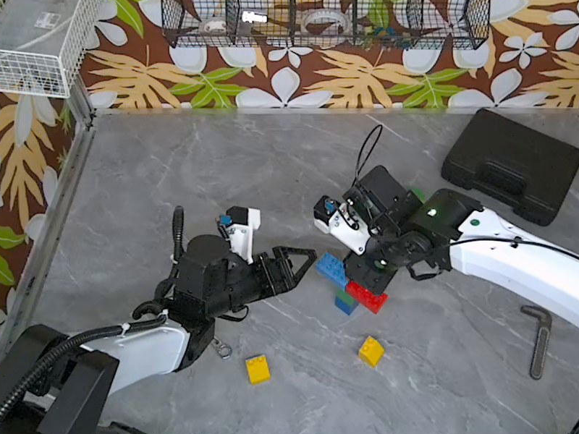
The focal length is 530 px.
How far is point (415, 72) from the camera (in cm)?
119.6
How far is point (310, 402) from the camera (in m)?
0.835
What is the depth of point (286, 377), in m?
0.859
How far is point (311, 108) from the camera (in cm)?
126.9
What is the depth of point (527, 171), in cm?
105.7
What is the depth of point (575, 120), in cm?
124.0
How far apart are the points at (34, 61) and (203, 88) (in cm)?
47.8
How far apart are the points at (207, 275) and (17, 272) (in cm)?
51.9
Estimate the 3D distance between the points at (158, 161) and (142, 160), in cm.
3.6
